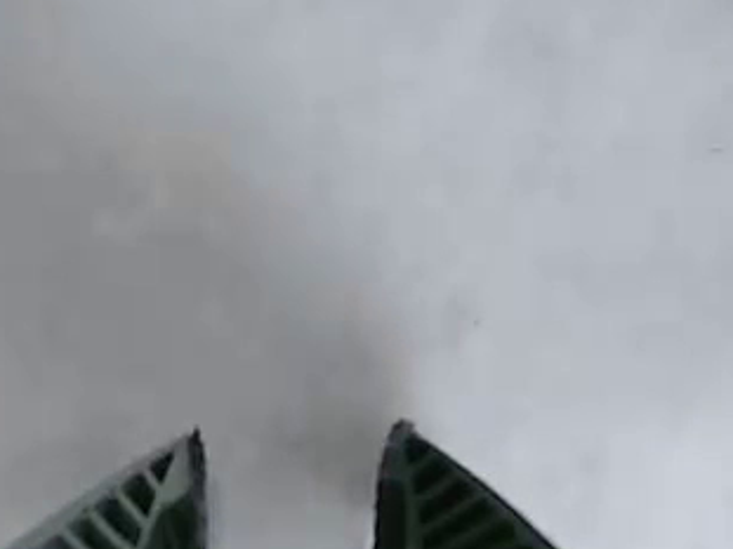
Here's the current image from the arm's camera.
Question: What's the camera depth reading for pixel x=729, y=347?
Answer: 5.2 inches.

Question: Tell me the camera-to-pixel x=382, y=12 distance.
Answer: 5.1 inches.

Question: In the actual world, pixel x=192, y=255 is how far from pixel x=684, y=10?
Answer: 2.6 inches.

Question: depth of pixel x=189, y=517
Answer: 4.4 inches.

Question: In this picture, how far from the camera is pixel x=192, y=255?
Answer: 5.2 inches.

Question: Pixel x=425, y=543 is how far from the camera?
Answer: 4.4 inches.

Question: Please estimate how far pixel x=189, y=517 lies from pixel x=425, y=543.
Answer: 1.0 inches.

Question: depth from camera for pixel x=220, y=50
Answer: 5.1 inches.

